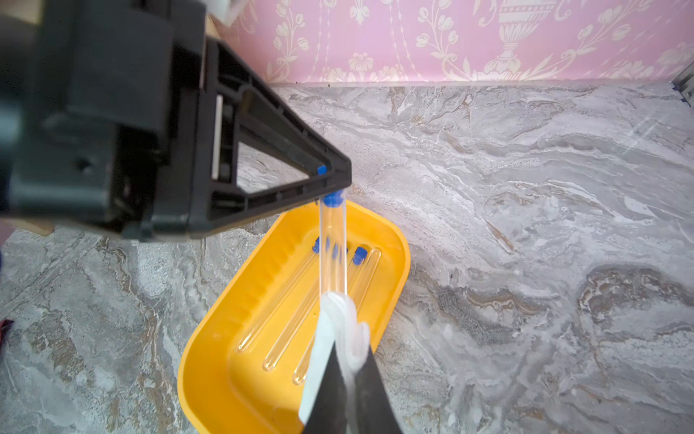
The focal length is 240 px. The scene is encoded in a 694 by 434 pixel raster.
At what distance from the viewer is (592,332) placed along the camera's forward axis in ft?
0.87

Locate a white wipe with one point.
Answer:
(339, 319)

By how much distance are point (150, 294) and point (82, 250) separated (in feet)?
0.52

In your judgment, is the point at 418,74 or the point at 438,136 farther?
the point at 418,74

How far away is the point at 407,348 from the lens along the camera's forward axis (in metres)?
0.28

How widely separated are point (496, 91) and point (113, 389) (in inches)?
28.02

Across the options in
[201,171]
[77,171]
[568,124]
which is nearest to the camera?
[77,171]

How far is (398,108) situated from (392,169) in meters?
0.14

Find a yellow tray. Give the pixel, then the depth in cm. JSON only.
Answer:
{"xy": [225, 376], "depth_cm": 26.9}

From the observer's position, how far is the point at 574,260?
0.990ft

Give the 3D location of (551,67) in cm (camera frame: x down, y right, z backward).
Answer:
(-25.9, 39.1, -46.4)

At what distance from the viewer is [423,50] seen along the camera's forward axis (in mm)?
473

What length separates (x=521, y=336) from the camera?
0.27 metres

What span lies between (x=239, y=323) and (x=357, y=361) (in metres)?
0.26

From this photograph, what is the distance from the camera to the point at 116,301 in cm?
33.8

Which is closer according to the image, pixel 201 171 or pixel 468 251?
pixel 201 171

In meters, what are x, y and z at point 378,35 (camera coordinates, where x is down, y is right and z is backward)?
(-0.314, 0.059, -0.462)

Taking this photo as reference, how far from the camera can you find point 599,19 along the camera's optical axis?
0.40 metres

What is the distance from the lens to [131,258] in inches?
14.49
